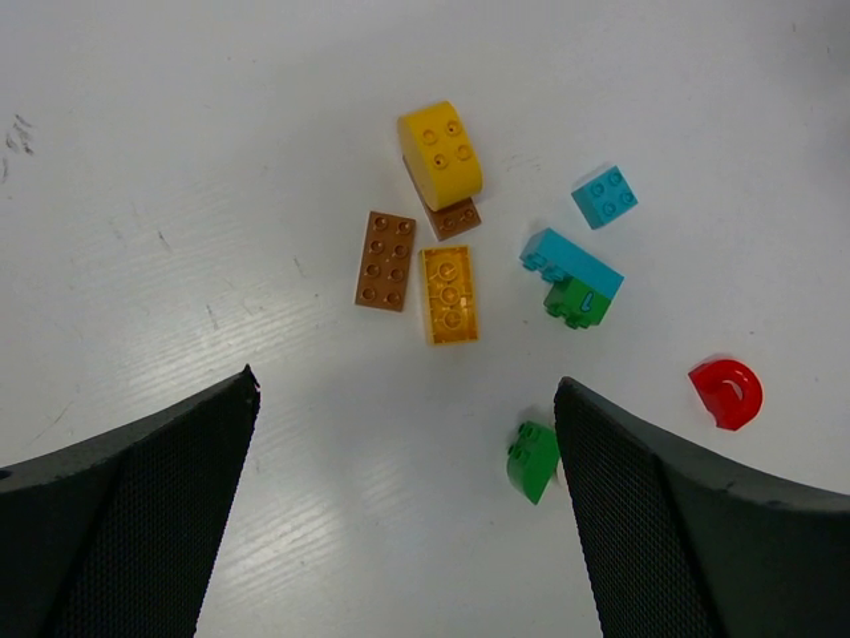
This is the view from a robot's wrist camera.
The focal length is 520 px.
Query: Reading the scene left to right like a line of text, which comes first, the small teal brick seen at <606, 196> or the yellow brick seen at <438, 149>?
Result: the yellow brick
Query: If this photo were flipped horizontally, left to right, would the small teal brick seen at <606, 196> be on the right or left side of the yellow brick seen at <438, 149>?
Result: left
